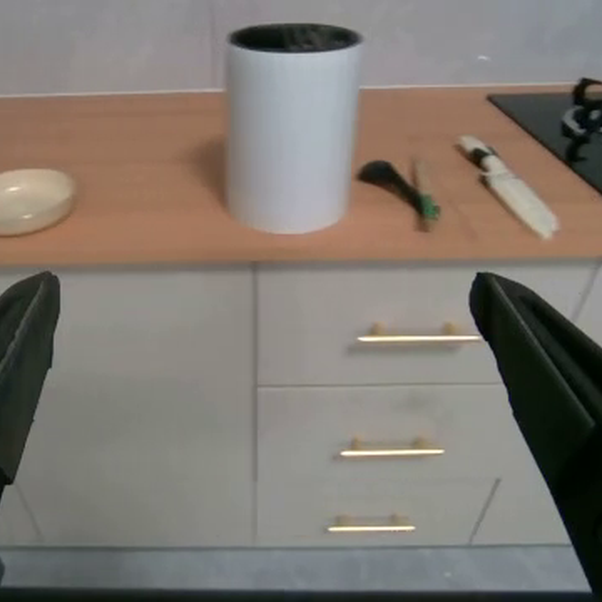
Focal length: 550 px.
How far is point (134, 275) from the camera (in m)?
0.619
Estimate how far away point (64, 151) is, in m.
0.823
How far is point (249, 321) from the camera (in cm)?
66.3
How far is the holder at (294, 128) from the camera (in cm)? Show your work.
Physical size ≈ 13.1 cm
Edge pixels: (228, 128), (355, 128)
Size in the image = 355 - 228 = 127 px
Distance from the camera = focal length · physical size / size in the image = 550 · 13.1 / 127 = 56.7 cm
